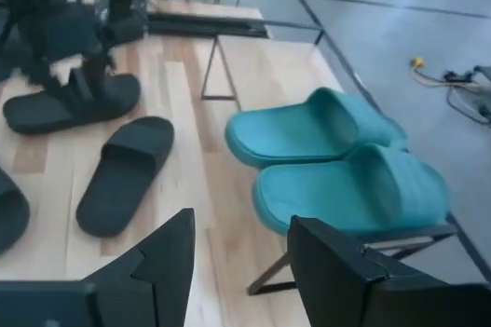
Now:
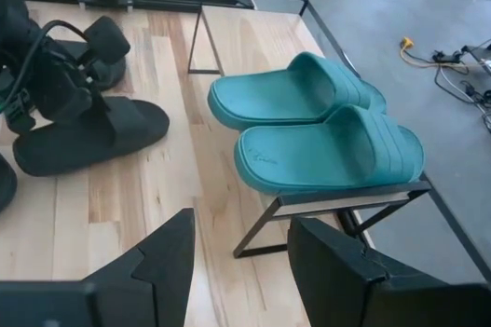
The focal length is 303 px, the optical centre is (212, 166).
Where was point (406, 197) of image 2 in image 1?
[431, 239]
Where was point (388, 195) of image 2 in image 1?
[414, 238]
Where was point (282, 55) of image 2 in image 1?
[299, 87]
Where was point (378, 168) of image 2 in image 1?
[404, 211]
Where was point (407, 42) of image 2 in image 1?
[418, 61]
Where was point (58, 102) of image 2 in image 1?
moved
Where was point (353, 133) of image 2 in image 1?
[375, 172]
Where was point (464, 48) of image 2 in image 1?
[476, 68]
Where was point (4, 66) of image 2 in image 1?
moved
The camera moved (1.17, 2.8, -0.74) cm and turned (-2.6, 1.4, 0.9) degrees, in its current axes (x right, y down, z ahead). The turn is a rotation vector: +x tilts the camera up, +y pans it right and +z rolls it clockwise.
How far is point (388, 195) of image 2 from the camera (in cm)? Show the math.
In image 1: (414, 238)
Lens distortion: small
Corrected for the turn = (414, 238) rotated by (2.6, -1.4, -0.9) degrees = (403, 220)
Shift in y = 220 - 195 = 25 px
Pixels from centre = 220 - 166 = 54 px
Depth = (focal length * move down - pixels from centre * move ahead) / shift = (303 * 2.8 - 54 * (-0.74)) / 25 = (848.4 - (-39.96)) / 25 = 888.36 / 25 = 35.5 cm
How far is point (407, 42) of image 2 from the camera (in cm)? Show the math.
In image 1: (418, 61)
Lens distortion: small
Corrected for the turn = (418, 61) rotated by (2.6, -1.4, -0.9) degrees = (409, 44)
Shift in x = 409 - 407 = 2 px, too small to triangulate
Depth ≈ 274.2 cm
